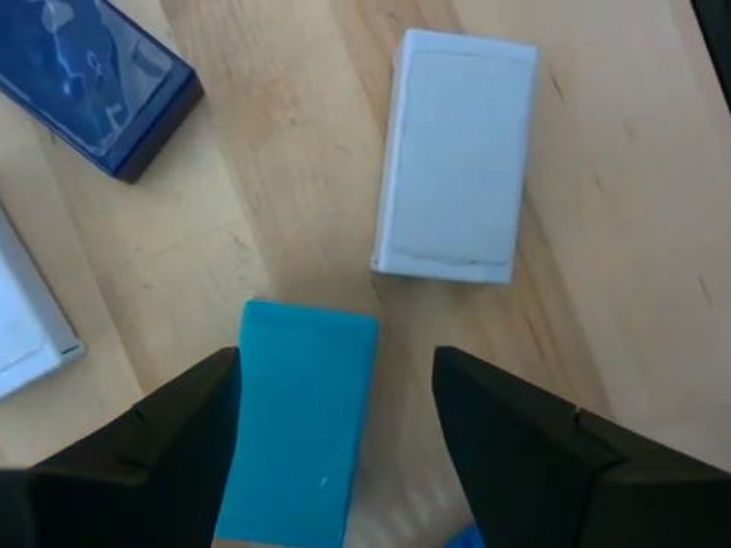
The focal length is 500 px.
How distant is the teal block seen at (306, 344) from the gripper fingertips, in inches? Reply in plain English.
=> The teal block seen at (306, 344) lies roughly 0.6 in from the fingertips.
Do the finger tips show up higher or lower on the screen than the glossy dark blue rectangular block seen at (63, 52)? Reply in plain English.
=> The finger tips are lower in the photo.
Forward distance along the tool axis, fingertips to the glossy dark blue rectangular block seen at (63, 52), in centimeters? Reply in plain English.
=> The approach depth from the fingertips to the glossy dark blue rectangular block seen at (63, 52) is about 3.6 cm.
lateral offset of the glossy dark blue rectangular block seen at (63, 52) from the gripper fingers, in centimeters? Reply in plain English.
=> Compared with the fingertips, the glossy dark blue rectangular block seen at (63, 52) sits off to the side by 6.8 cm to the left.
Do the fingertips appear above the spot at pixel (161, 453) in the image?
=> Yes.
